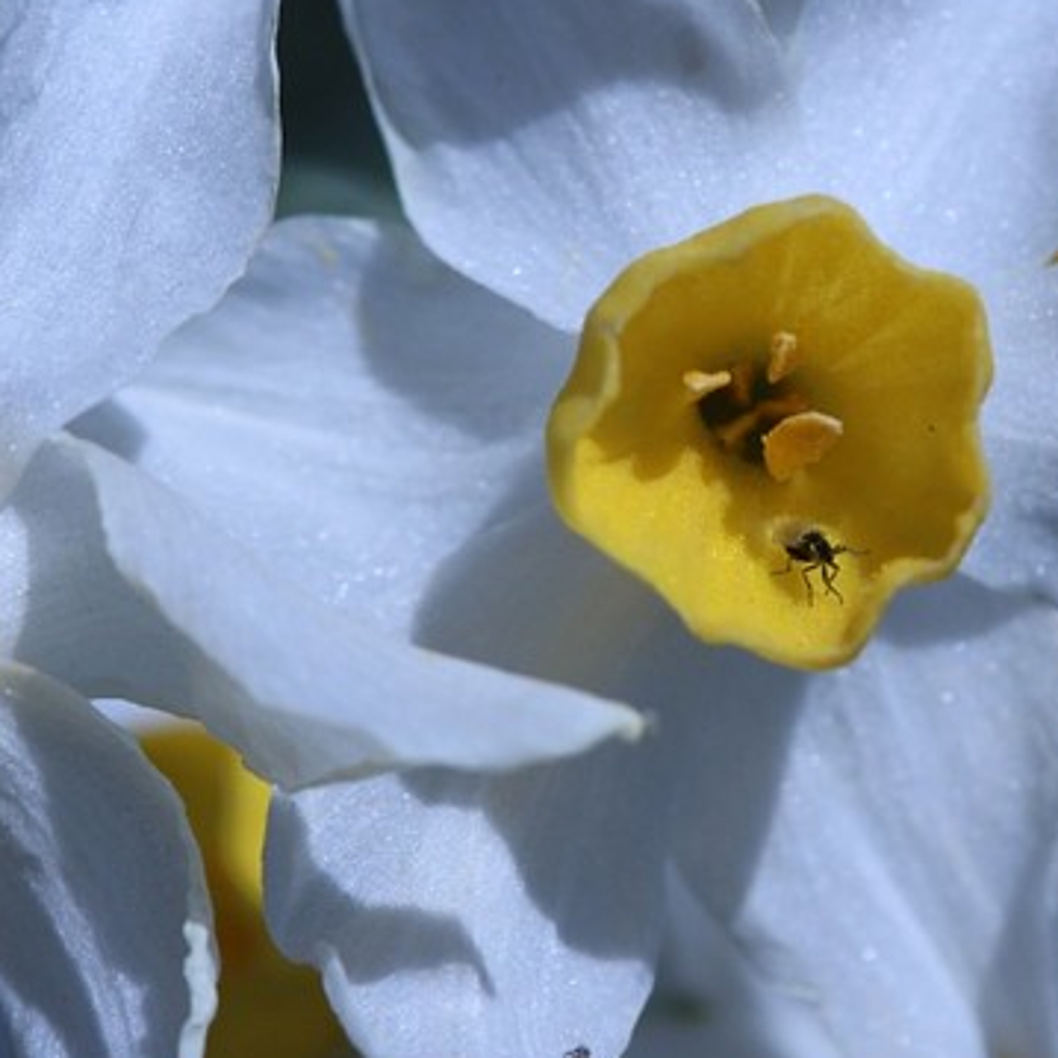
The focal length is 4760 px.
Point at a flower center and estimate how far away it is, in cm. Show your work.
Position in the image: (779, 428)
Edge pixels: (714, 640), (844, 210)
Span in pixels = √((844 - 714)² + (640 - 210)²) = 449 px
Actual span ≈ 1.1 cm
Depth = focal length × actual span / span in pixels = 4760 × 1.1 / 449 = 11.7 cm
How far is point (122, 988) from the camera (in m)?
0.108
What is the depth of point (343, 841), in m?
0.108
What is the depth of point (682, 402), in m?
0.112
